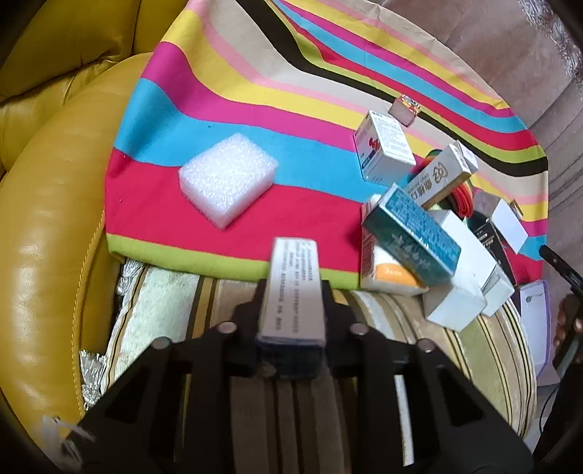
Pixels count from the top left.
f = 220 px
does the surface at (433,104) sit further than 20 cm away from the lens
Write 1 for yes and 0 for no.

1

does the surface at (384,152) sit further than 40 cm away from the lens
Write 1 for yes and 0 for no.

0

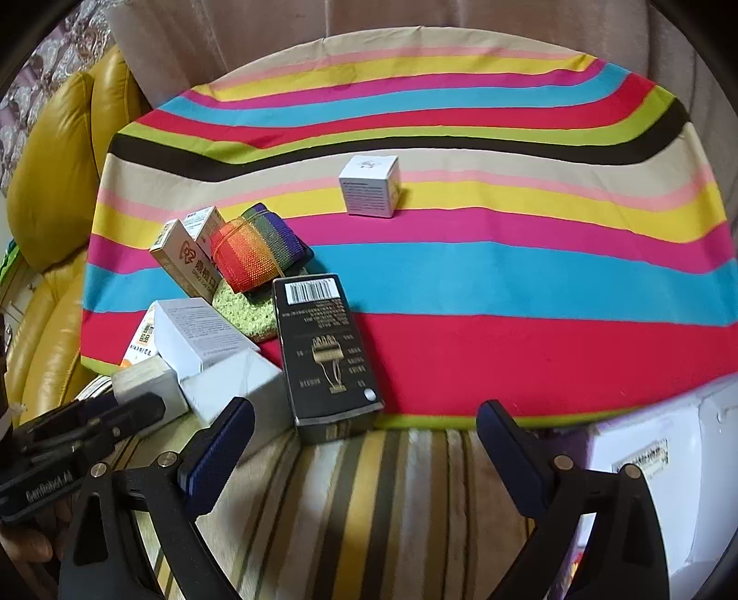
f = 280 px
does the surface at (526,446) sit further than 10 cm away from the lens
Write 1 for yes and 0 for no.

0

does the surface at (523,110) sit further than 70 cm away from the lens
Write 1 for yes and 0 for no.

0

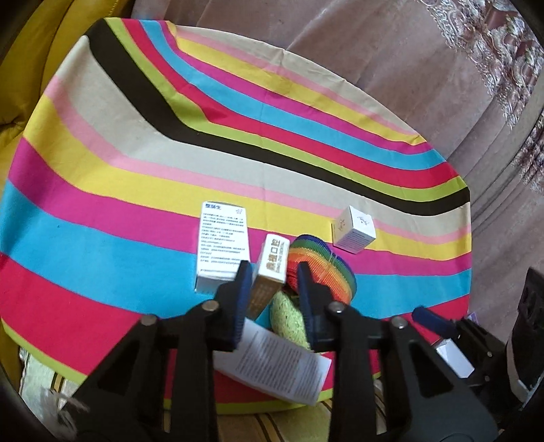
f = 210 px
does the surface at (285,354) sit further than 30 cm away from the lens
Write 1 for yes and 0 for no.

0

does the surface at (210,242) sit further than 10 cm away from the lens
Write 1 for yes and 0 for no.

1

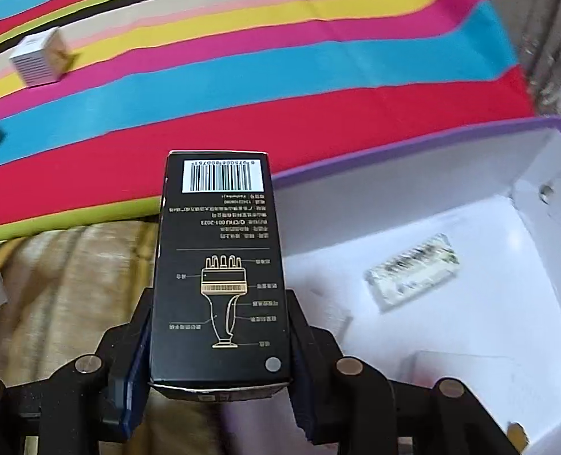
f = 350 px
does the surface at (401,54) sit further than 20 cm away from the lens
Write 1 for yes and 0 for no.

1

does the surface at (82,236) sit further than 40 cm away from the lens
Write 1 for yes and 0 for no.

0

